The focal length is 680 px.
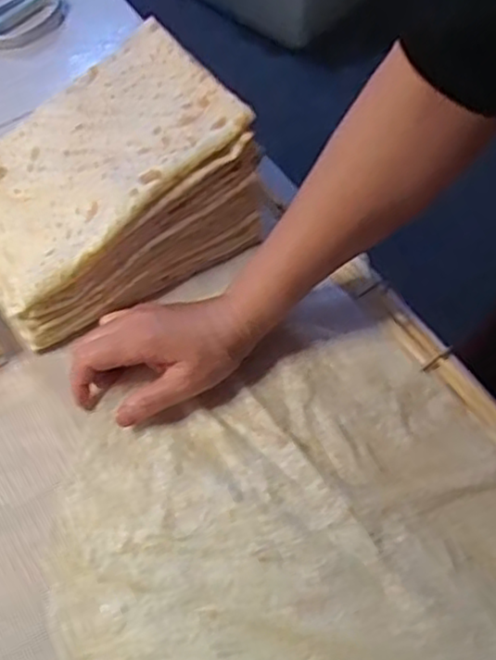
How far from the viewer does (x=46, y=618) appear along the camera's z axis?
0.431 m

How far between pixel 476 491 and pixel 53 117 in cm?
45.3

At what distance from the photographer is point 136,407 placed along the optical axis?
0.493 m

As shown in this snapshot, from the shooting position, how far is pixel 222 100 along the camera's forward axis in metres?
0.535

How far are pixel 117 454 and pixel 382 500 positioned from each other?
0.196 metres

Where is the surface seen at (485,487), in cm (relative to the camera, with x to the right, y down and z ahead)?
(16.7, 11.4, 48.3)

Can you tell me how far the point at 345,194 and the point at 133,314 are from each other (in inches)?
7.09

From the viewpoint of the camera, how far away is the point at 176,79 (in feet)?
1.824

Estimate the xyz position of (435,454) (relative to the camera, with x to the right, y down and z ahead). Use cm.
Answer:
(13.5, 9.4, 49.8)

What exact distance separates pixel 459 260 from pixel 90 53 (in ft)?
1.648

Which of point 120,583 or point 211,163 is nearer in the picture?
point 120,583

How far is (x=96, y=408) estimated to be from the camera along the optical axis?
51.6cm

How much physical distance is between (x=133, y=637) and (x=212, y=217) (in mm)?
326

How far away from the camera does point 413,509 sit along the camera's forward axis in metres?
0.470

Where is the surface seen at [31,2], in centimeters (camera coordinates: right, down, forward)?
(-24.0, -35.2, 78.5)

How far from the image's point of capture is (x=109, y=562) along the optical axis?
1.483 feet

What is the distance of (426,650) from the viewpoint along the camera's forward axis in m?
0.423

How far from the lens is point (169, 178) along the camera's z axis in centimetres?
52.3

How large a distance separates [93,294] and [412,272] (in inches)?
10.28
